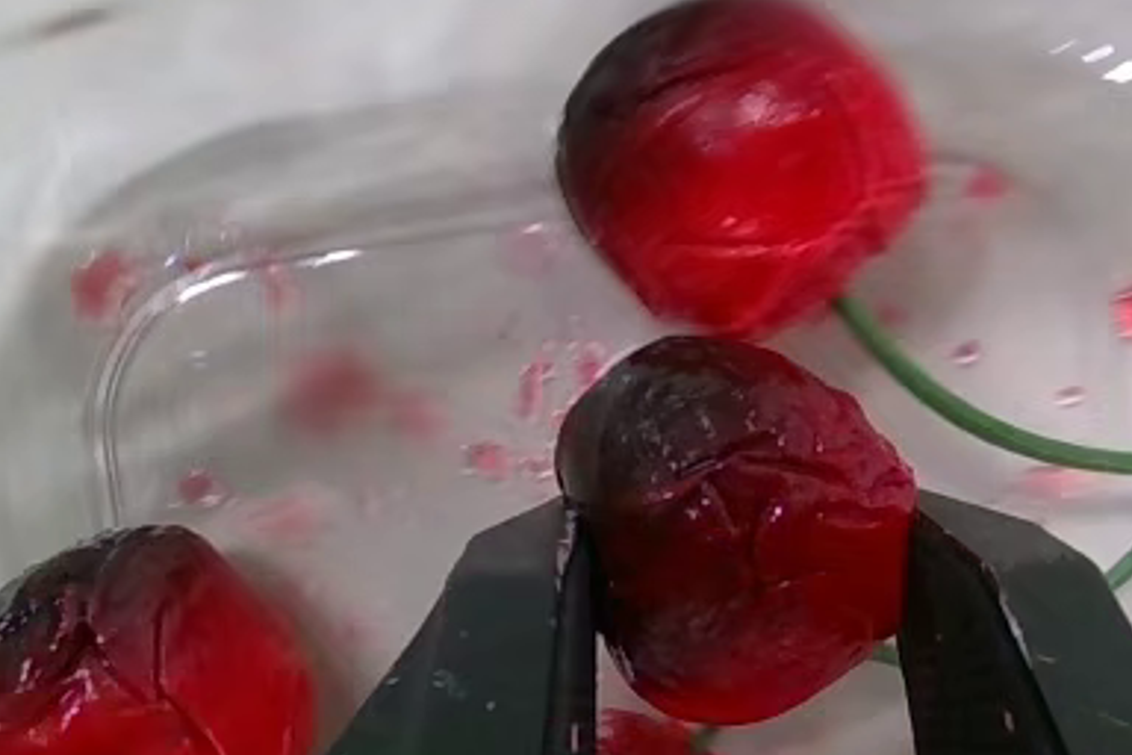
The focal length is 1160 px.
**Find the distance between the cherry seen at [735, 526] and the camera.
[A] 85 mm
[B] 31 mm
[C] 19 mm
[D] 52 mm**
A

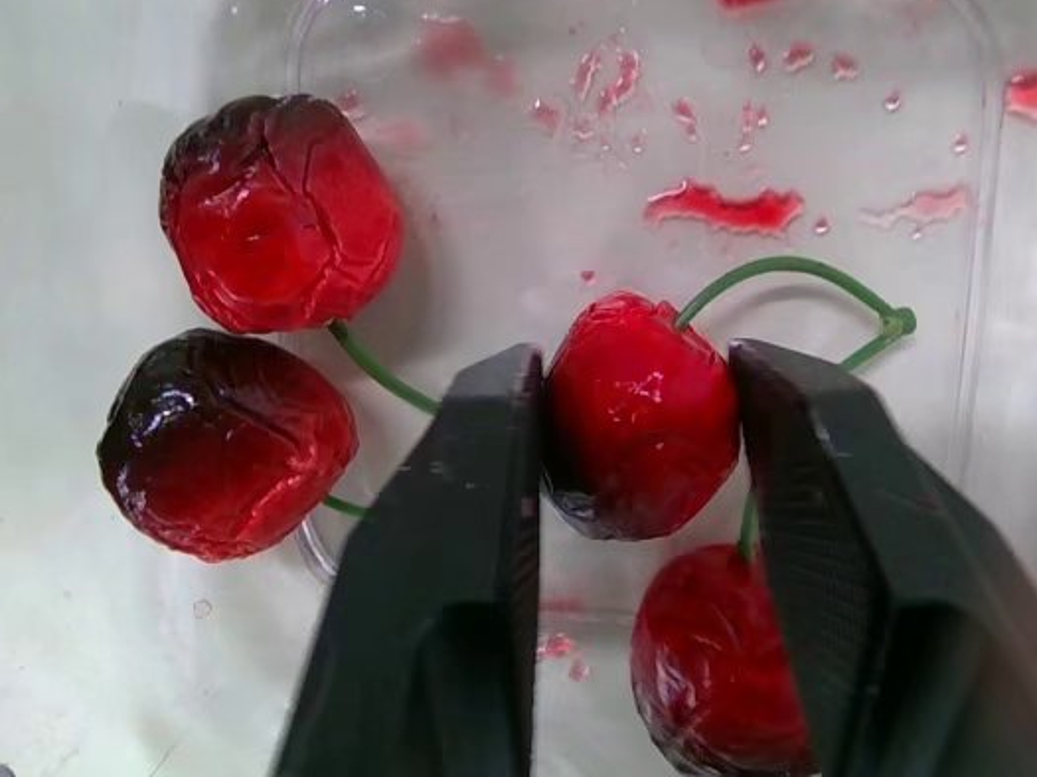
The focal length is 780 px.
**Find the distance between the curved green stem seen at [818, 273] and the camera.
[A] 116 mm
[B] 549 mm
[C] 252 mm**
A

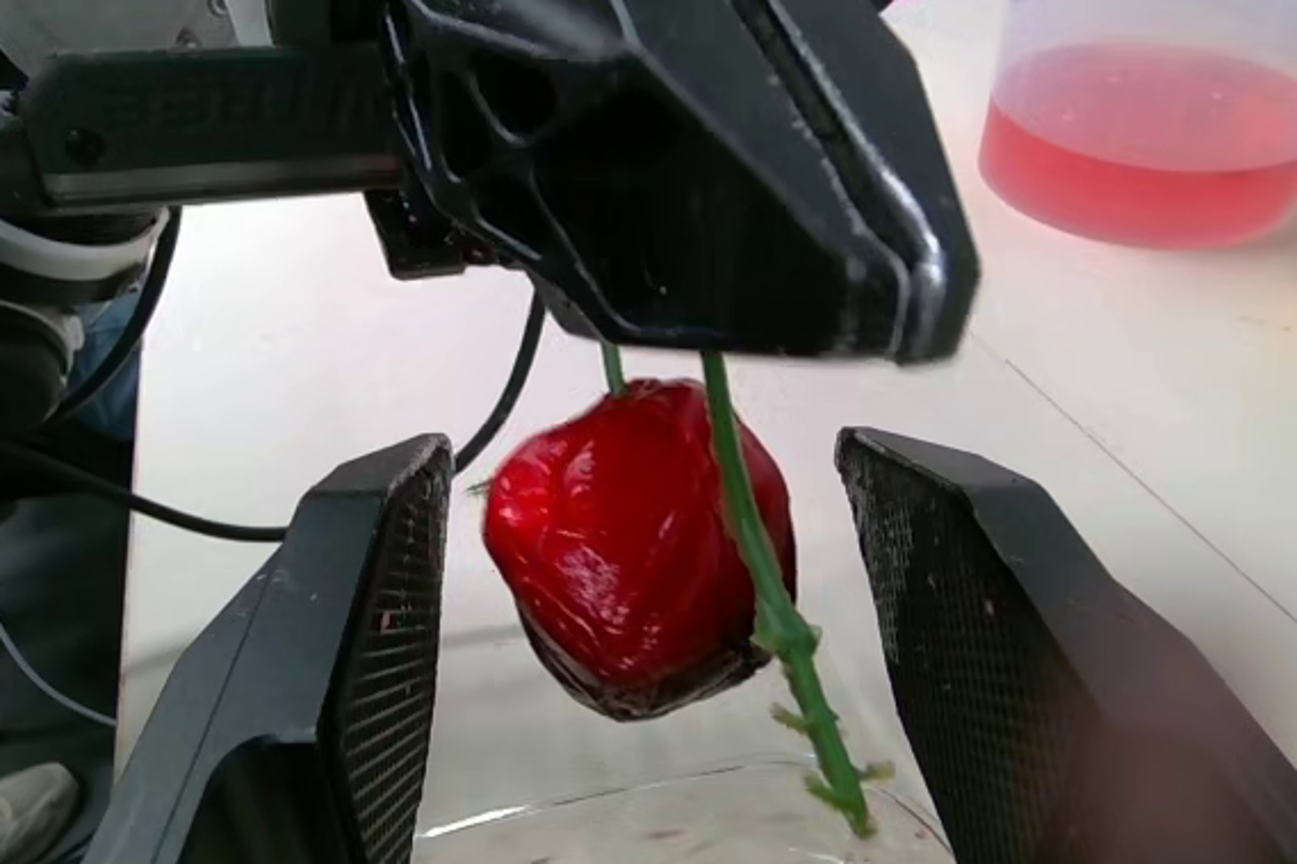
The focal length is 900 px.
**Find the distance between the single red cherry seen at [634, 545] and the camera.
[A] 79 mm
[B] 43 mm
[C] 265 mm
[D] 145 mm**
A

